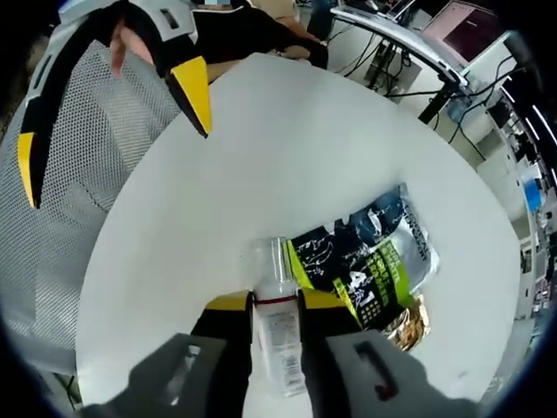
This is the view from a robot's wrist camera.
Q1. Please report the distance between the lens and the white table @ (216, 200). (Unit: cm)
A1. The z-distance from the camera to the white table @ (216, 200) is 15.7cm.

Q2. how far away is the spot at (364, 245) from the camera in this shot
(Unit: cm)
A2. The spot at (364, 245) lies at roughly 15.4cm from the camera.

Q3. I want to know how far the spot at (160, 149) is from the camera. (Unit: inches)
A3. The distance between the lens and the spot at (160, 149) is 6.6in.

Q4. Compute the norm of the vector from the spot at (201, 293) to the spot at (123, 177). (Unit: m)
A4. The estimated distance from the spot at (123, 177) to the spot at (201, 293) is 0.169m.

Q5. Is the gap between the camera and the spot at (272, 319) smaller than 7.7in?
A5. yes

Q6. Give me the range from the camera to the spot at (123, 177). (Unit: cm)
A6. The spot at (123, 177) sits 16.6cm from the camera.

